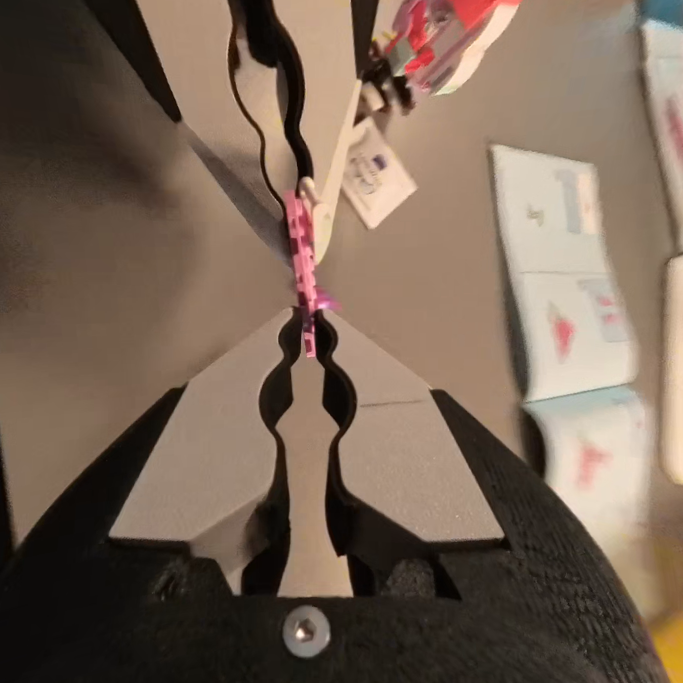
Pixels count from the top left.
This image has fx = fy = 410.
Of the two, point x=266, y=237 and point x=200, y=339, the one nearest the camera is point x=266, y=237.
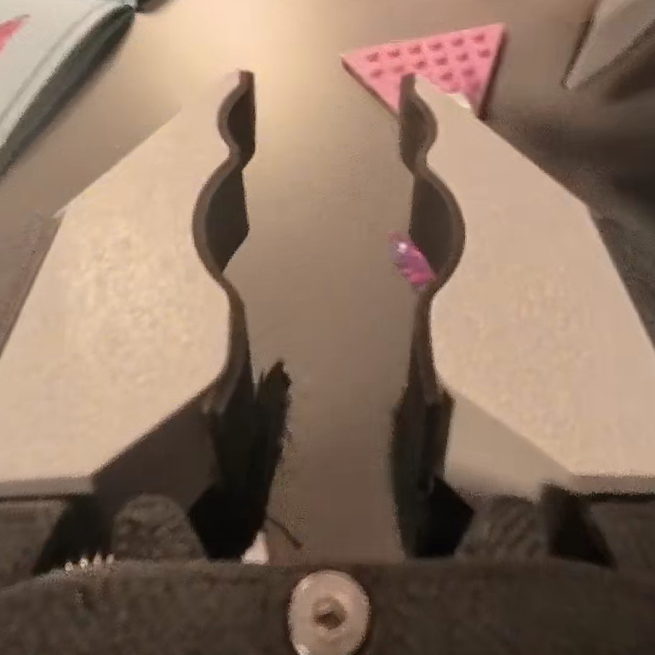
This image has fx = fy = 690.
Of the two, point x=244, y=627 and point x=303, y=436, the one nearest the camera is point x=244, y=627.
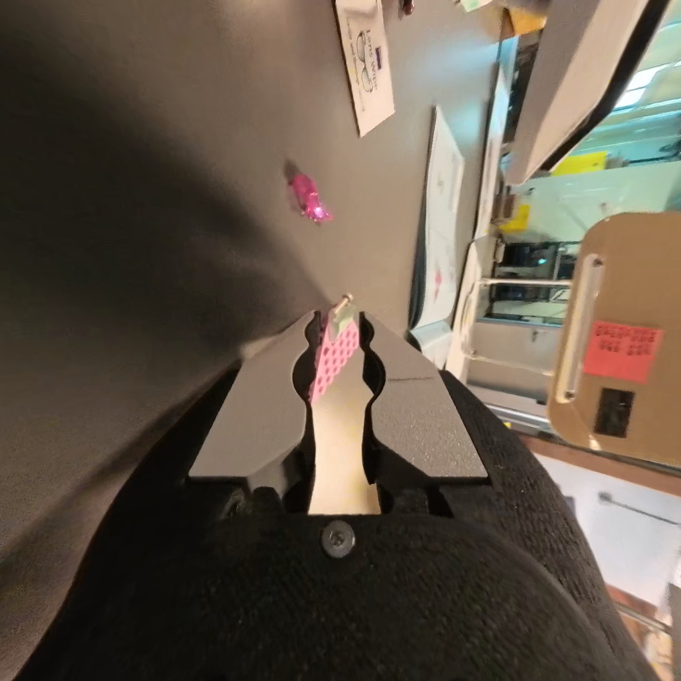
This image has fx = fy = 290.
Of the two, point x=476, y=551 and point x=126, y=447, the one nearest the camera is point x=476, y=551.
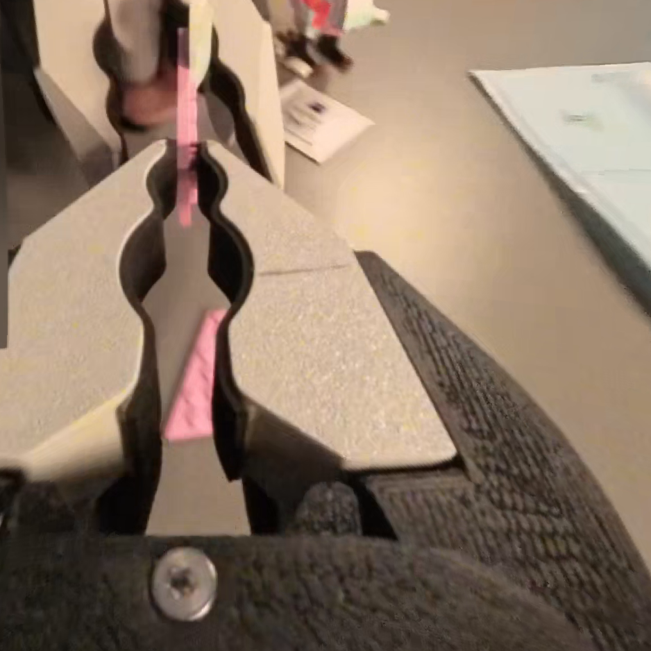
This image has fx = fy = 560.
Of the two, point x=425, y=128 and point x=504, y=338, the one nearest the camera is point x=504, y=338.
